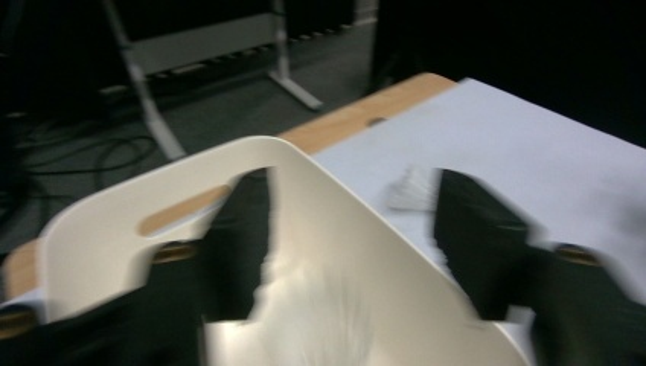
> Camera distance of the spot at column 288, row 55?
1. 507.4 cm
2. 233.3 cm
2. 233.3 cm
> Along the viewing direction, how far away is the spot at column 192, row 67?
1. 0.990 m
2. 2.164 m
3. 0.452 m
2. 2.164 m
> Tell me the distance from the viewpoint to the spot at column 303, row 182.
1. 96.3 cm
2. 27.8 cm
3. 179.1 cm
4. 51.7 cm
2. 27.8 cm
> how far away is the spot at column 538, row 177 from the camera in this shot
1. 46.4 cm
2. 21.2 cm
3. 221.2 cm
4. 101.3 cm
1. 46.4 cm
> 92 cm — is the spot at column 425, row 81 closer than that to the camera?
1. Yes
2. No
1. Yes
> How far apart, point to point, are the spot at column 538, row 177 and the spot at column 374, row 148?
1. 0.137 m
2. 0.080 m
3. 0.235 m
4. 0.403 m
3. 0.235 m
